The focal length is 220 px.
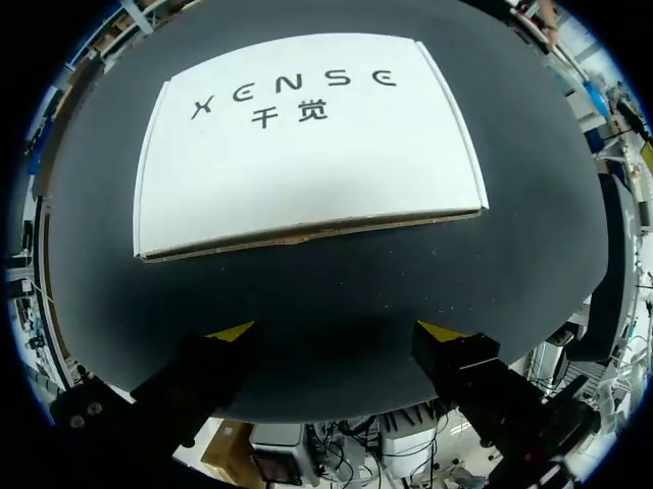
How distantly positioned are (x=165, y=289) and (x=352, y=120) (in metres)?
0.172

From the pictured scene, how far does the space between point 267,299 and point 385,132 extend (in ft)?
0.385

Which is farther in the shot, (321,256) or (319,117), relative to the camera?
(321,256)

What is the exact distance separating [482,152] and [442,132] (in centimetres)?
8.1

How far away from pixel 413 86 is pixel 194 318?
0.214 meters

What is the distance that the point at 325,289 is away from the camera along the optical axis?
131mm

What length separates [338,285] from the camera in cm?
13.1

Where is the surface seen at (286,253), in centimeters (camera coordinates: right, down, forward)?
(-3.1, 0.1, 13.0)

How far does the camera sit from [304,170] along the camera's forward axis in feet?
0.300

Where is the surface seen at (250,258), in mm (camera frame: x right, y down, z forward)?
(-54, 4, 129)

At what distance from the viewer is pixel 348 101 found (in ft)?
0.301

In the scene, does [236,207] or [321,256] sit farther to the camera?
[321,256]

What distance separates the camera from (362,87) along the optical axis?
92mm

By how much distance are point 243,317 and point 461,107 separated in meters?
0.249

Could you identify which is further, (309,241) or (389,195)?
(309,241)

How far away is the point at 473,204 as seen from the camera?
0.096 m

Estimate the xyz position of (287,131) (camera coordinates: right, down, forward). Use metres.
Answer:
(-0.023, -0.058, 0.091)

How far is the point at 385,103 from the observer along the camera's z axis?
93mm

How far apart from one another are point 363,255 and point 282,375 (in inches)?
3.97

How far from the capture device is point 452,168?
9.5 centimetres

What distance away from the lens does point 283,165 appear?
3.58 inches
